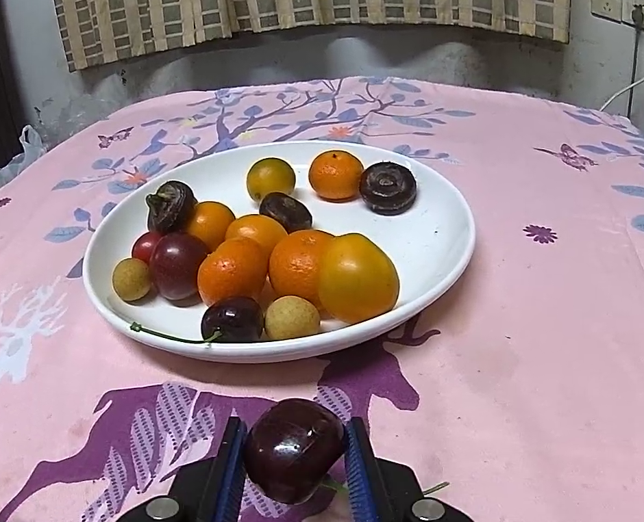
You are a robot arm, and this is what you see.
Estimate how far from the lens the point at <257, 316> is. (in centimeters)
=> 19.1cm.
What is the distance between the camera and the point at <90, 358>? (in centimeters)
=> 21.8cm.
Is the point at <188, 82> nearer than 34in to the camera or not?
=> No.
